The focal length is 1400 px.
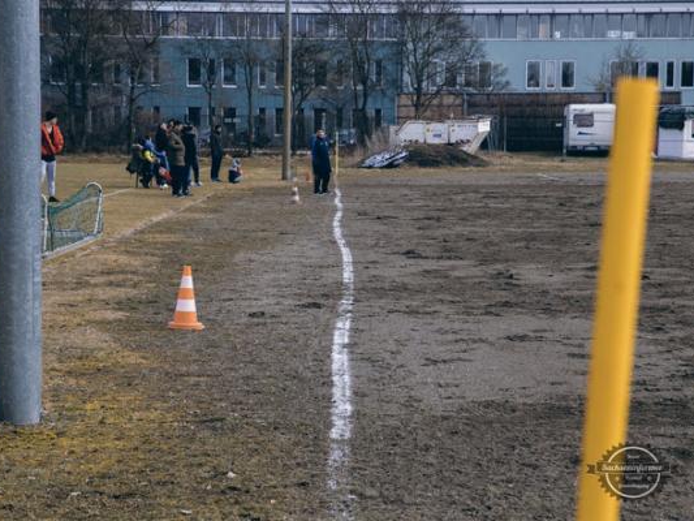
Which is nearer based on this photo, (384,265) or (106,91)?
(384,265)

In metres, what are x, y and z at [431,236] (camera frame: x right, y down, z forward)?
(1.32, -0.38, 21.98)

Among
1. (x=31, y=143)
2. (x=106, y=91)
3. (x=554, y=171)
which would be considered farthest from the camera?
(x=106, y=91)

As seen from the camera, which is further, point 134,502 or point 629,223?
point 134,502

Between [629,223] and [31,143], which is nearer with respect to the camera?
[629,223]

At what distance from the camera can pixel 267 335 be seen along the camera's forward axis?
11.5 meters

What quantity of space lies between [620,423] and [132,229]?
2063cm

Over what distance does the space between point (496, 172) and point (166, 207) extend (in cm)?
2506

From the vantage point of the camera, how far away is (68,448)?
7442 mm

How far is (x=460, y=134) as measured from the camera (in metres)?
65.7

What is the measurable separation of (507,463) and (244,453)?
1.36m

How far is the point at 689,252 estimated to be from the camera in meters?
18.8

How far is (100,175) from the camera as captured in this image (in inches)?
1835

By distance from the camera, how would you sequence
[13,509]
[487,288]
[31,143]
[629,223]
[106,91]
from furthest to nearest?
[106,91] > [487,288] > [31,143] > [13,509] > [629,223]

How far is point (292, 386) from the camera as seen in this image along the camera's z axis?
30.1 ft

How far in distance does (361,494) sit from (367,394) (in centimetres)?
243

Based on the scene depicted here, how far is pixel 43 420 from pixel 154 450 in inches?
39.5

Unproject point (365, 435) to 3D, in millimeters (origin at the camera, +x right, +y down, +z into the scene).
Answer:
(100, 961, 7701)

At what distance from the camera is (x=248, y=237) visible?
21.8m

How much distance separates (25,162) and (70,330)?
409 cm

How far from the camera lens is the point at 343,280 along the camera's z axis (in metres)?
15.5

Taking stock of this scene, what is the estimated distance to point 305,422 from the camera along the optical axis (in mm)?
8029

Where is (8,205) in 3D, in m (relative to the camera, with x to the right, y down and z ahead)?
(-1.87, -0.31, 7.74)
